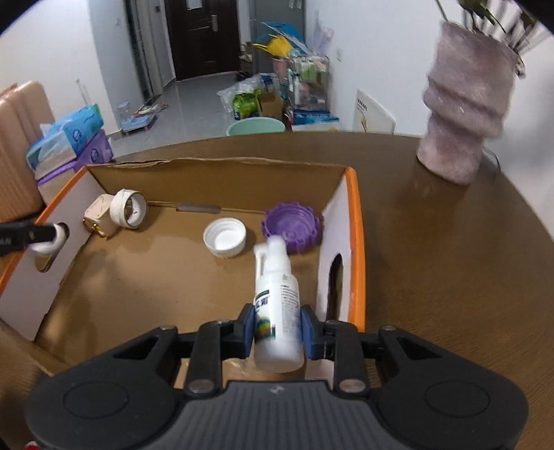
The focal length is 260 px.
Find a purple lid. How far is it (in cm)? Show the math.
Position in the image: (293, 227)
Endpoints: (270, 208), (317, 244)
Span in the image = sqrt((317 - 270)**2 + (244 - 208)**2) = 59 px
Actual span ~ 5.6 cm
Depth = focal length * actual span / span in the image = 260 * 5.6 / 59 = 24.7 cm
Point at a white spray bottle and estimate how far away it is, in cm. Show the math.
Position in the image: (277, 305)
Endpoints: (253, 306), (300, 302)
Span in the image = sqrt((300 - 253)**2 + (306 - 302)**2) = 47 px
Actual span ~ 2.5 cm
Depth = focal length * actual span / span in the image = 260 * 2.5 / 47 = 13.8 cm
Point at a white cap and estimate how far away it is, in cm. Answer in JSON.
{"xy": [225, 238], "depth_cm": 23.8}
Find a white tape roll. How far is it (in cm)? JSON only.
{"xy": [129, 208], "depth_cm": 25.0}
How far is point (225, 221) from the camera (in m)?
0.245
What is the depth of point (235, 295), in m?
0.217
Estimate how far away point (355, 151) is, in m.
0.365
